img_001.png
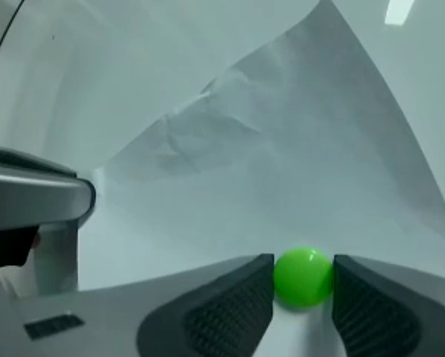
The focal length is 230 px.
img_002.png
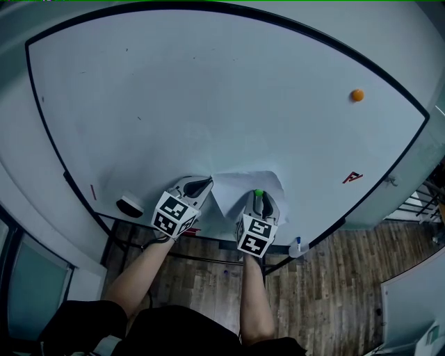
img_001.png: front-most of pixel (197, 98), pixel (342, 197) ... pixel (342, 197)
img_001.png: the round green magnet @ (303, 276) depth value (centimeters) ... 10.8
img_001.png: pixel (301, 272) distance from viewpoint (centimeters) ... 10.9
